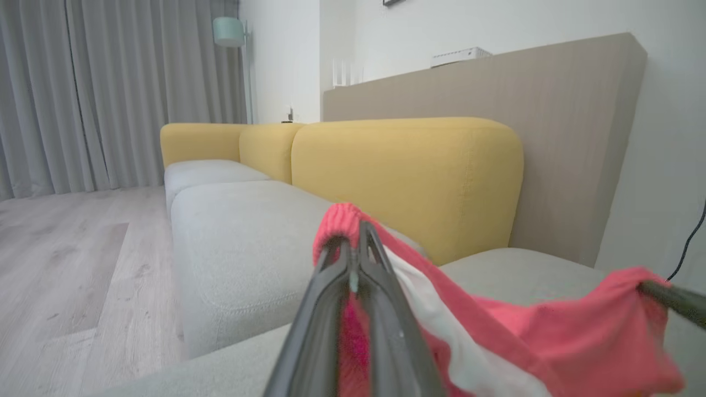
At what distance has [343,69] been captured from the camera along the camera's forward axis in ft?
5.824

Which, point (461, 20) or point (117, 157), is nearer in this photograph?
point (461, 20)

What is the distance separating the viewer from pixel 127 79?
2.577 metres

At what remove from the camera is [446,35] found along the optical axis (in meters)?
1.276

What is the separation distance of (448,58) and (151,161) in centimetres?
313.5

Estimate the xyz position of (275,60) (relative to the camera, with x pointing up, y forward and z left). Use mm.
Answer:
(1310, 2328, 675)

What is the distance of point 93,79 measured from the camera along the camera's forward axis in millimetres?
2426

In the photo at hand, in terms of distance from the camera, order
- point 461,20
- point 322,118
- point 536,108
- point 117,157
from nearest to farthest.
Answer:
point 536,108 < point 461,20 < point 322,118 < point 117,157

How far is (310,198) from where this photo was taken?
110.7cm

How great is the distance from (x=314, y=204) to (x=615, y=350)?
0.900 m

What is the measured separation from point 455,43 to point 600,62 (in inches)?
29.22

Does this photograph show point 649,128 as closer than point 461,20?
Yes

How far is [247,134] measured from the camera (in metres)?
2.191

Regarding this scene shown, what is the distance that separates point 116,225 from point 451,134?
209.3 centimetres

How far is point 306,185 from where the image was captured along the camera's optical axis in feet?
4.596

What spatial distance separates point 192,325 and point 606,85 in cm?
107.9

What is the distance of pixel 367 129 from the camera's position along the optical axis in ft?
3.301

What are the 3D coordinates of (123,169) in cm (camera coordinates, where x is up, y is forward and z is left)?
(43.4, 272.3, 237.9)

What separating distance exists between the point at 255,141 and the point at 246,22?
1818 millimetres

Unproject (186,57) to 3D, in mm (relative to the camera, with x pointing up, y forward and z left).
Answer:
(1645, 2817, 1788)

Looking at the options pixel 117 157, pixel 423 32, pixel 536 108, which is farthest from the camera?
pixel 117 157

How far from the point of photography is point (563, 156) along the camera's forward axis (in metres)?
0.750
